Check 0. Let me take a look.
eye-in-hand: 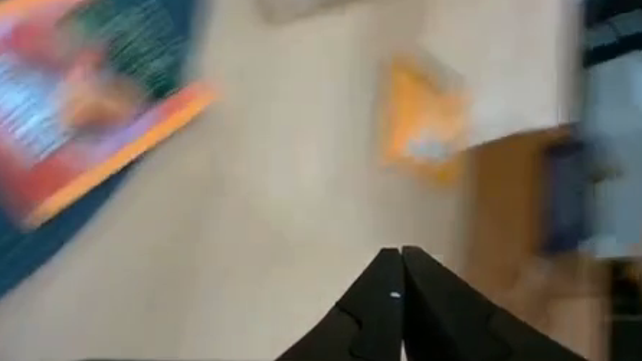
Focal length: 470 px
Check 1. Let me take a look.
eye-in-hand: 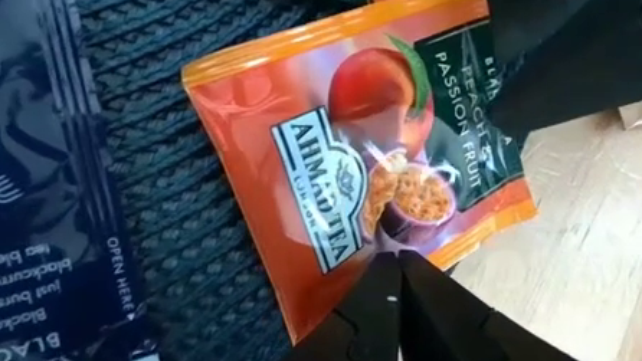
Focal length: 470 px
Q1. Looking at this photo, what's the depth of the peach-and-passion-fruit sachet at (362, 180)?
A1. Roughly 9.4 cm

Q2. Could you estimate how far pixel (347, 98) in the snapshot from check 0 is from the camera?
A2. Roughly 25.6 cm

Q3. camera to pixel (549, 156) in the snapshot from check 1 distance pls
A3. Roughly 12.7 cm

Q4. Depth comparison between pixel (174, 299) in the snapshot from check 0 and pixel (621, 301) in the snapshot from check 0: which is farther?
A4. Pixel (621, 301) in the snapshot from check 0

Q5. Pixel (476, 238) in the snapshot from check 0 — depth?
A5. Roughly 27.4 cm

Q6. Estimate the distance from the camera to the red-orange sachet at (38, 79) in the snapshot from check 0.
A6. Roughly 16.4 cm

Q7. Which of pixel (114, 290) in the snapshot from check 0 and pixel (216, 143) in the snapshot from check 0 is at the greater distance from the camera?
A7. Pixel (216, 143) in the snapshot from check 0

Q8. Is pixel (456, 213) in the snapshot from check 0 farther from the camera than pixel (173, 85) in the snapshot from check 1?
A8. Yes

